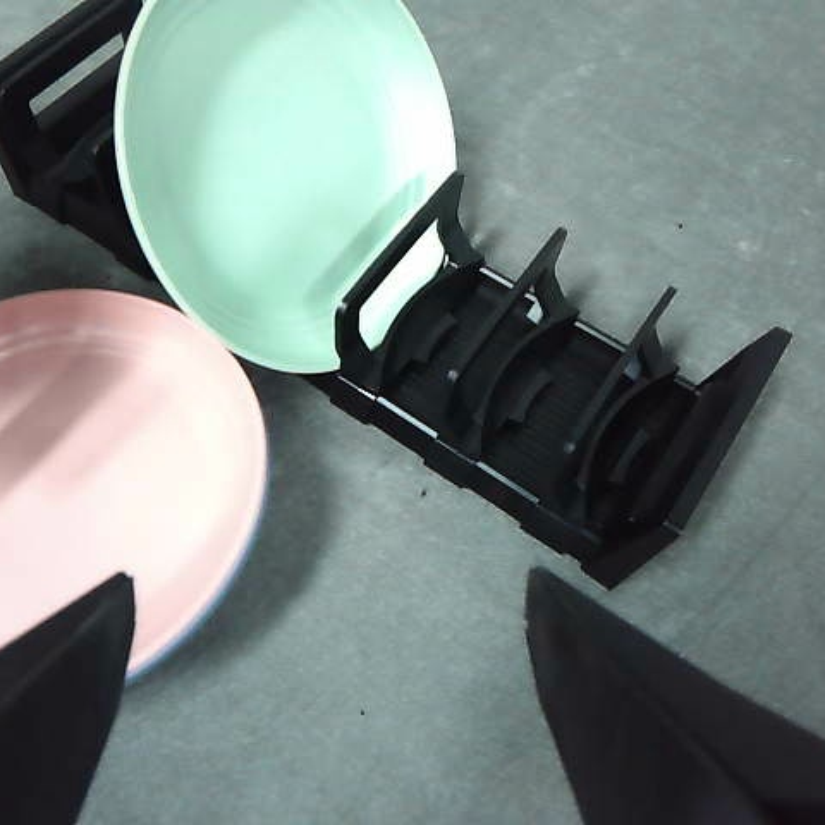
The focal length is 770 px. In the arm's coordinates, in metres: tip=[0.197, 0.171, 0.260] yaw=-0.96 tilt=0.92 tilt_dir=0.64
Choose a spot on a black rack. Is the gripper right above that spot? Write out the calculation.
Black rack: at (538, 415)
Going straight down, the gripper lands at: (343, 777)
Error right in the image ≈ 0.101 m
Error up in the image ≈ 0.169 m
Image right, in the arm's axes = (cos(yaw), sin(yaw)) = (cos(-0.96), sin(-0.96)) = (0.574, -0.819)
Image up, in the arm's axes = (-sin(yaw), cos(yaw)) = (0.819, 0.574)
Move = error right × image right + error up × image up = 0.101 × (0.574, -0.819) + 0.169 × (0.819, 0.574) = (0.196, 0.014) m
Target = tip + move = (0.197, 0.171) + (0.196, 0.014) = (0.393, 0.185) m
Length of the move = √(0.196² + 0.014²) = 0.196 m
Lined up (within 0.02 m)? 0.196 ≥ 0.02, so no
